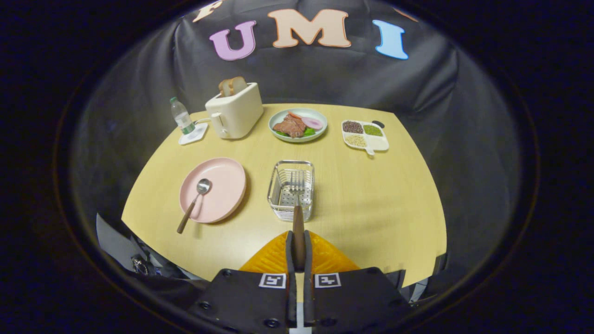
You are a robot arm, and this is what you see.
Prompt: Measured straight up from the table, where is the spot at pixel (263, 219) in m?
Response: 0.000 metres

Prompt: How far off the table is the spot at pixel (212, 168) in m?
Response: 0.018 metres

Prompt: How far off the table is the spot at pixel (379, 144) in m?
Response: 0.015 metres

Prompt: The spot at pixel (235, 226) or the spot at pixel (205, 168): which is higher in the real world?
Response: The spot at pixel (205, 168)

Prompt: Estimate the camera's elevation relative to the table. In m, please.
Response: 0.330 metres

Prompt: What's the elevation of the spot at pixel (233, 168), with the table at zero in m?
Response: 0.018 metres

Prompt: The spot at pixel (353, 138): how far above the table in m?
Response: 0.018 metres

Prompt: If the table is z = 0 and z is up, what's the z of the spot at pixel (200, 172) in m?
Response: 0.023 metres

